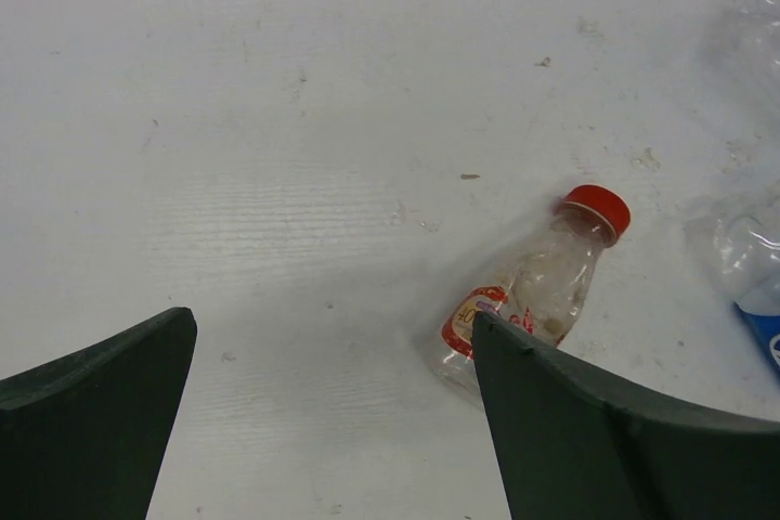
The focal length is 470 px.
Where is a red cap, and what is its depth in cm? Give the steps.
Location: (588, 197)
Edges: (572, 190), (626, 228)
Size in pixels = √((626 - 572)² + (228 - 190)²) = 66 px
Actual size ≈ 3.8 cm
Depth = focal length · actual size / size in pixels = 470 · 3.8 / 66 = 27.1 cm
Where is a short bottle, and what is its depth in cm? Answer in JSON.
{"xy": [534, 293], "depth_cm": 26.2}
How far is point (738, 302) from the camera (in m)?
0.315
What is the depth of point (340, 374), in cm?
30.0
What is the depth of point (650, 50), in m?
0.315
